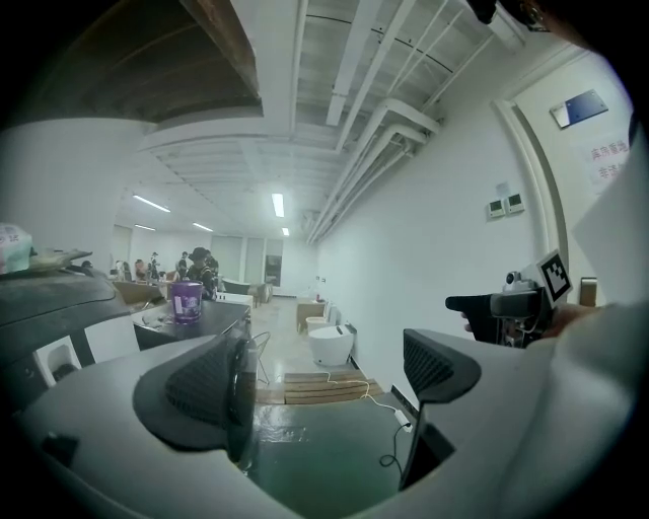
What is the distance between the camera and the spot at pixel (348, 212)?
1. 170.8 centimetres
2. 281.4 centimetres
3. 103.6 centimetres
2. 281.4 centimetres
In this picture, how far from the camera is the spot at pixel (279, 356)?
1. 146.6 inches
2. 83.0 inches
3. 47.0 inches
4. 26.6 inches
2. 83.0 inches
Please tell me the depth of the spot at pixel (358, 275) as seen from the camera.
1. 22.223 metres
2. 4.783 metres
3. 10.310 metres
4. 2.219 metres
4. 2.219 metres
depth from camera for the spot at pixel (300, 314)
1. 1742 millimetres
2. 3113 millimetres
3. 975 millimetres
2. 3113 millimetres
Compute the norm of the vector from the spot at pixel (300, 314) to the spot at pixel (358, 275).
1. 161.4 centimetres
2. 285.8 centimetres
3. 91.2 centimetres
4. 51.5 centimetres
1. 161.4 centimetres
